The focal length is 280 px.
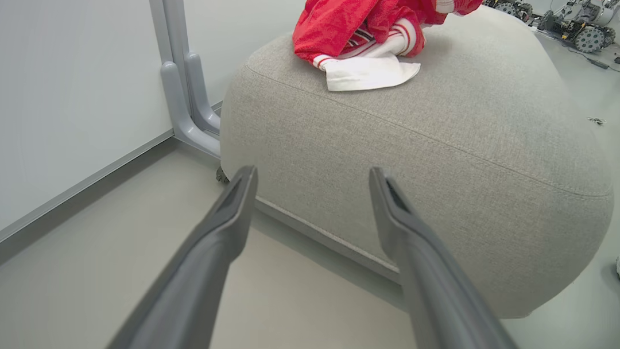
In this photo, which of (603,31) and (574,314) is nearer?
(574,314)

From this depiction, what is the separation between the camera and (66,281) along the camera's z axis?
1.476ft

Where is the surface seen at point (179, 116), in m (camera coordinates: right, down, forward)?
(-0.306, -0.136, 0.643)

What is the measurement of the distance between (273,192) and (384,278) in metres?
0.280

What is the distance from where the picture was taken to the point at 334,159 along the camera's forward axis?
1.222 ft

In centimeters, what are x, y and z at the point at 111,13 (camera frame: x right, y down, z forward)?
(-32.9, -26.7, 43.2)

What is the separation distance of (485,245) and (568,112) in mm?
233

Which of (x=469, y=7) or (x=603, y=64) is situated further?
(x=603, y=64)

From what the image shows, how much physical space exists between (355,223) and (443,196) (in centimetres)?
13.1

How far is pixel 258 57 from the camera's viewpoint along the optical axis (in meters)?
0.422

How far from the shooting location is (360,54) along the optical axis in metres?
0.383

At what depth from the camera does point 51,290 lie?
43.6 cm

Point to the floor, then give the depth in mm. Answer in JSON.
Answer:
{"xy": [81, 284], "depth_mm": 452}

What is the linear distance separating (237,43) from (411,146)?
607mm

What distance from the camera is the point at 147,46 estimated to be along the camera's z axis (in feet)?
1.691

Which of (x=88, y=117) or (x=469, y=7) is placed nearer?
(x=469, y=7)

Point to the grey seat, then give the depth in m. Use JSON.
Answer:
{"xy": [426, 151], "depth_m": 0.333}

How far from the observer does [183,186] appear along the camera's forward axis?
2.074 ft

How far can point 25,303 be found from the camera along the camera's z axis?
0.415m
